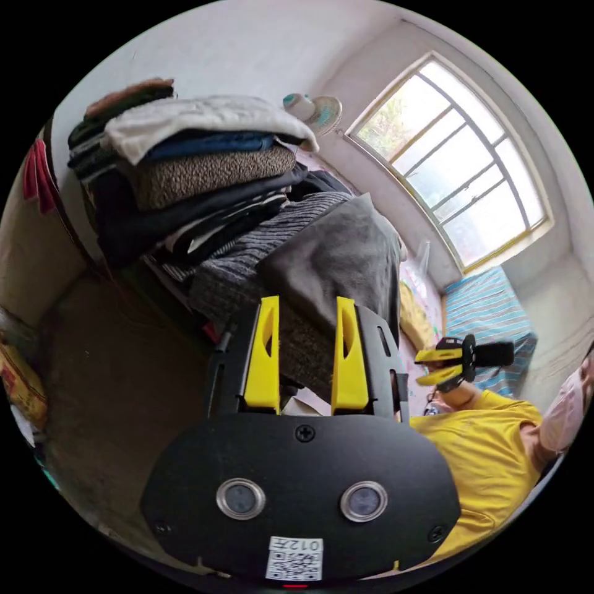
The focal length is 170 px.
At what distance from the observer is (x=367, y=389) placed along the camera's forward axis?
0.07 meters

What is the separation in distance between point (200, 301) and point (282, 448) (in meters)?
0.28

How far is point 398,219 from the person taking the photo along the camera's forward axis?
191.8 cm

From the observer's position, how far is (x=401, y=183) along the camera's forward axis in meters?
1.68

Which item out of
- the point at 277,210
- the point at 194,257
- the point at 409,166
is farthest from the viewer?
the point at 409,166

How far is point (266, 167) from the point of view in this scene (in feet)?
1.00

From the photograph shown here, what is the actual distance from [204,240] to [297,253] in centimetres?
20.8

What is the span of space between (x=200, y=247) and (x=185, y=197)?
0.369 ft

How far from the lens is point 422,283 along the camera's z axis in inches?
69.28

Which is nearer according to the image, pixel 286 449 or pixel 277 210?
pixel 286 449

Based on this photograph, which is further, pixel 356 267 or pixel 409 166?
pixel 409 166

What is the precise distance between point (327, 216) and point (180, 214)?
25.4 centimetres

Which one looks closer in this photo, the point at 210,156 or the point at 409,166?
the point at 210,156

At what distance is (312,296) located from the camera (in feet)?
0.75

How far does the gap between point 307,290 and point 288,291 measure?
0.03 meters

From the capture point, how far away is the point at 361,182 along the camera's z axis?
1843 mm

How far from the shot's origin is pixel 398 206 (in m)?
1.82

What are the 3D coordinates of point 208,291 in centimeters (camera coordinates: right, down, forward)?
(-14.4, -1.8, 25.2)

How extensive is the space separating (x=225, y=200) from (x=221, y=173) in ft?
0.19

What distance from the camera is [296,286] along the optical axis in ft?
0.73

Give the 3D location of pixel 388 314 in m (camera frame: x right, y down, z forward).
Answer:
(0.169, 0.023, 0.308)

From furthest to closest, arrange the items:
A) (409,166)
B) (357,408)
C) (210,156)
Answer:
(409,166)
(210,156)
(357,408)

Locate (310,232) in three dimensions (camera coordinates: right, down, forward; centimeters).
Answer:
(1.7, -11.3, 26.5)
